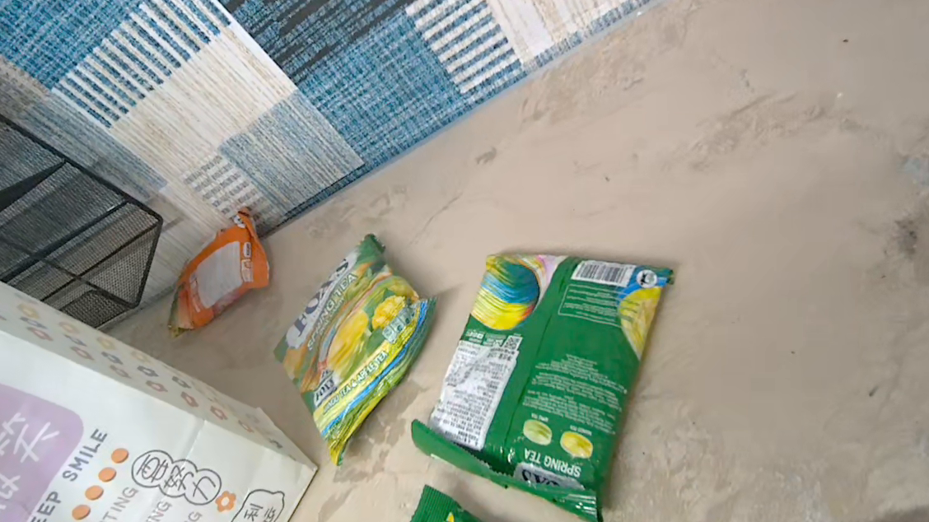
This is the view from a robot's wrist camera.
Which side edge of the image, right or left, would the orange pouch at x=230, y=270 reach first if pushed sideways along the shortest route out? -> left
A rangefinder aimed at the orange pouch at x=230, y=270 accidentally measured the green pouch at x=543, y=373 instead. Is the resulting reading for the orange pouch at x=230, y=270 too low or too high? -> too low
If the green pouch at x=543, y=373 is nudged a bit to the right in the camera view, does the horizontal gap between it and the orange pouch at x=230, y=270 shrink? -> no
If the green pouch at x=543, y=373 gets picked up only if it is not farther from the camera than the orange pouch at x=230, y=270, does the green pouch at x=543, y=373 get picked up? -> yes
